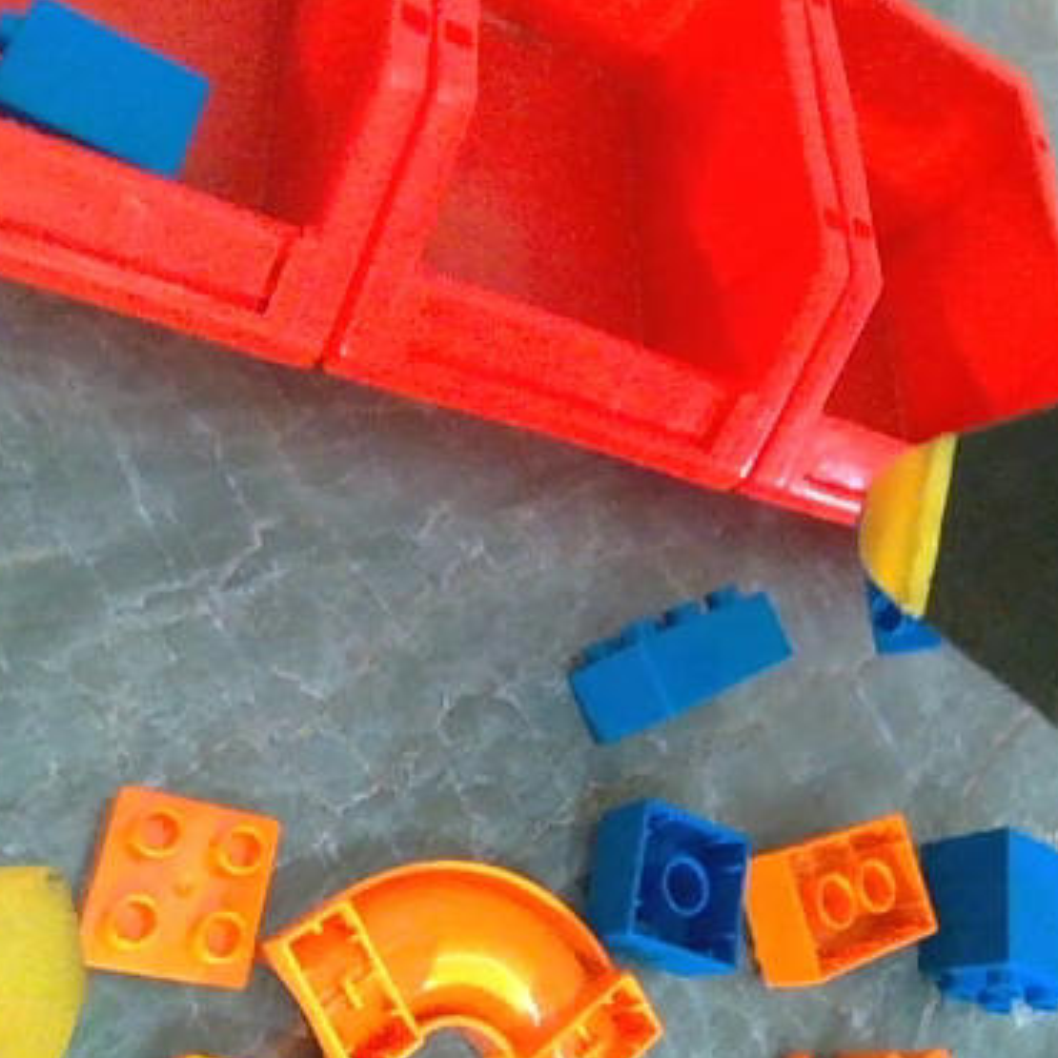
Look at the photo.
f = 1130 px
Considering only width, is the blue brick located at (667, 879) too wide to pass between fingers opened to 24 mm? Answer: yes
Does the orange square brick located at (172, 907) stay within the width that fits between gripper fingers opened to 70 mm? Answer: yes
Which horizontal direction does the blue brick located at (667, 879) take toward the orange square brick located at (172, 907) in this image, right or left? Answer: left
